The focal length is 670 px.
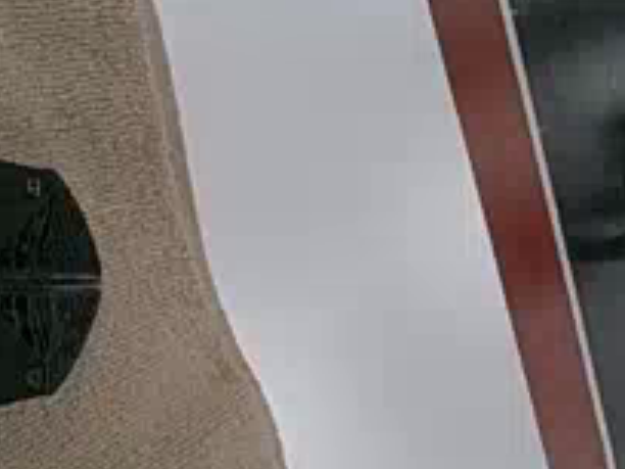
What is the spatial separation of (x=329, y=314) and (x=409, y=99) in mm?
155

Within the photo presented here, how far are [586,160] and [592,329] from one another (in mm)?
900

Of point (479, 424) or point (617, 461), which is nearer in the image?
point (479, 424)

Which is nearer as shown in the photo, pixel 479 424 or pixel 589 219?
pixel 479 424

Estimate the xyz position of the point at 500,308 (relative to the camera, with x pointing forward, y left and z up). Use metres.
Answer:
(0.474, -0.136, -0.053)

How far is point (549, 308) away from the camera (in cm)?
282.6

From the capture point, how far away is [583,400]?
3046 millimetres

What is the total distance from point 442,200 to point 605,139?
3.837 metres

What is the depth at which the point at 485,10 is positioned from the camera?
2674 millimetres

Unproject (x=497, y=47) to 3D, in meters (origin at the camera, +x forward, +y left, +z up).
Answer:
(2.724, -0.750, 0.751)

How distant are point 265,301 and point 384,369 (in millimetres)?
98

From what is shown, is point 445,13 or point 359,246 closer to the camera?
point 359,246

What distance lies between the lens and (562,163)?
10.446 feet

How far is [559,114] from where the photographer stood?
3.241 m

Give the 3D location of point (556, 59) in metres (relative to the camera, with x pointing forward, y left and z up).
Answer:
(3.311, -1.202, 0.857)

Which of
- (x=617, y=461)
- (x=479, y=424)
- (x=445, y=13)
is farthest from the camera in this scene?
(x=617, y=461)

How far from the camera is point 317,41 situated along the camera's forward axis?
0.350 meters

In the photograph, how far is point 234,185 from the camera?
0.293m

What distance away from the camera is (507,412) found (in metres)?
0.465

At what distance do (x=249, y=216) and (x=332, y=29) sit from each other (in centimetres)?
12.6

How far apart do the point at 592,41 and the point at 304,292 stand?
4.104 meters

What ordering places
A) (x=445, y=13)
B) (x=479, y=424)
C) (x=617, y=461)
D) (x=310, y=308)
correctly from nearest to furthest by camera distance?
(x=310, y=308) → (x=479, y=424) → (x=445, y=13) → (x=617, y=461)

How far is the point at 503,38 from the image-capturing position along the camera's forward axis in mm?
2798
